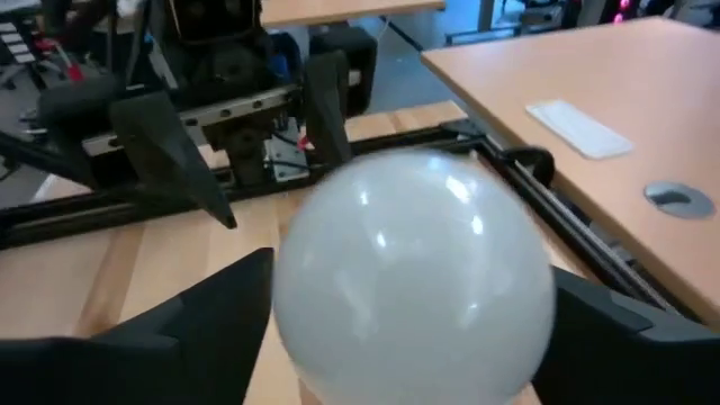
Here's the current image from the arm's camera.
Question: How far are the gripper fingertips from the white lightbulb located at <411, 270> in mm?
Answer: about 40 mm

